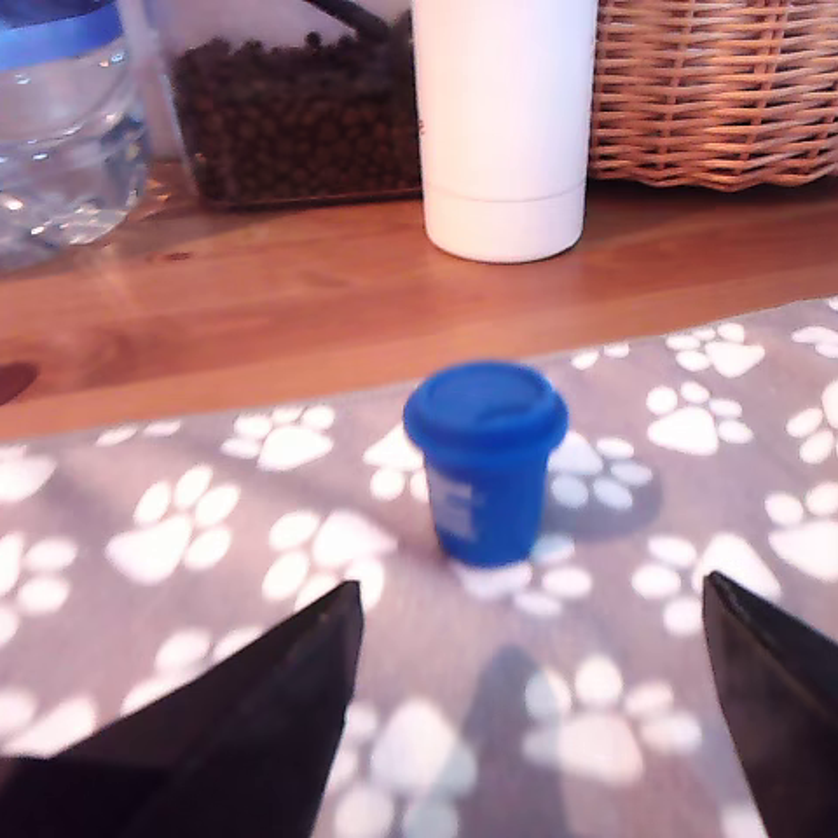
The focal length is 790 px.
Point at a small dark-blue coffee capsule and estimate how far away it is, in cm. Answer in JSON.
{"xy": [484, 458], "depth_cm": 15.6}
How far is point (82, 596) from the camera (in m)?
0.178
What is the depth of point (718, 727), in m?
0.152
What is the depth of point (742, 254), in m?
0.333
